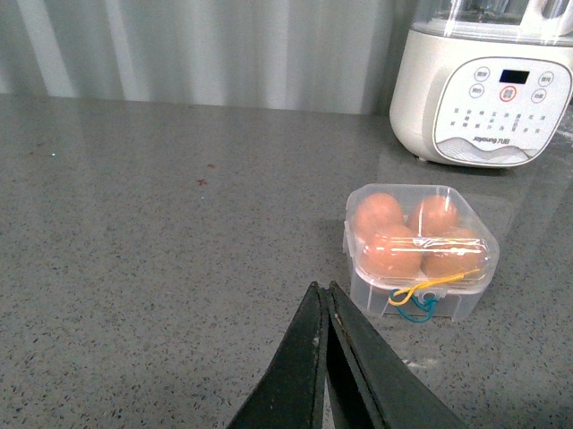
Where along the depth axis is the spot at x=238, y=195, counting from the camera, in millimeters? 411 millimeters
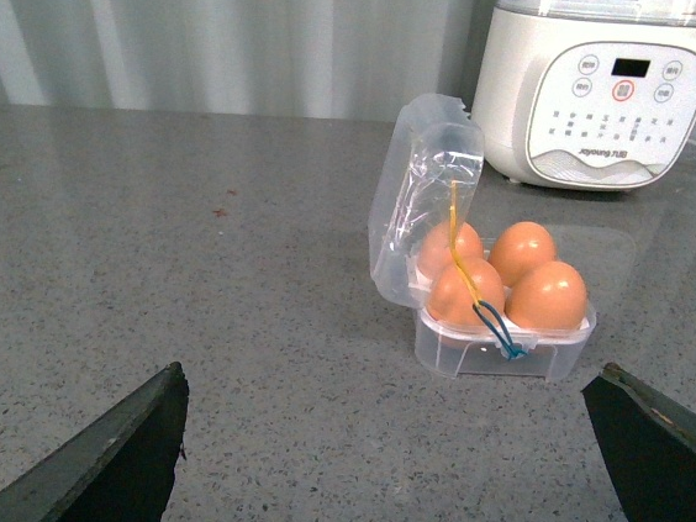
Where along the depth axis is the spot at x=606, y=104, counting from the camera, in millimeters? 460 millimeters
